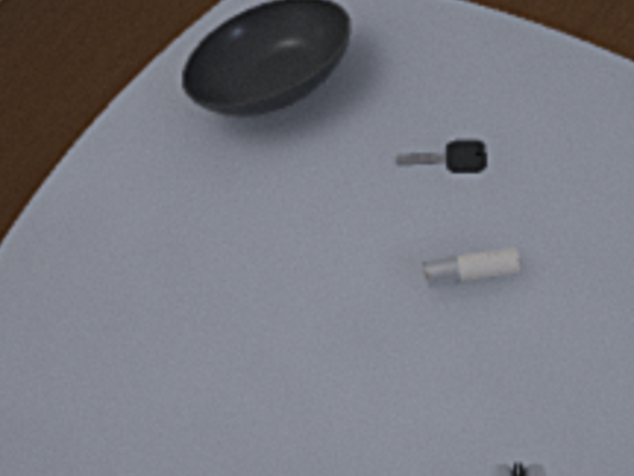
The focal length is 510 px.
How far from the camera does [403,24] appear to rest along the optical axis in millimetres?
404

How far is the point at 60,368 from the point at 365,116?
0.272 m

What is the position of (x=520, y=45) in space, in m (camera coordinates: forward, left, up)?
(0.361, -0.145, 0.158)

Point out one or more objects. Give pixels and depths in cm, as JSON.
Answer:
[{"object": "bowl", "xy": [268, 57], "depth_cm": 41.7}, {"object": "key", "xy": [453, 157], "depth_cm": 31.2}, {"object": "battery", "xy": [471, 265], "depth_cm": 25.8}]

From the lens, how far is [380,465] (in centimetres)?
23.2

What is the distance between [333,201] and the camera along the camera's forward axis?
322 millimetres

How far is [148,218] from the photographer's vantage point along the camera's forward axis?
14.33 inches

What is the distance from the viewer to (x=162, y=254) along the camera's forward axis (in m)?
0.342

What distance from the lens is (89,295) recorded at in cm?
34.7

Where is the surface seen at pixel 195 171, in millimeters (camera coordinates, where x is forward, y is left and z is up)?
(373, 91, 51)

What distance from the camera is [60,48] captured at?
91.61 inches

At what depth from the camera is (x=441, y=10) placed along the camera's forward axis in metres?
0.406
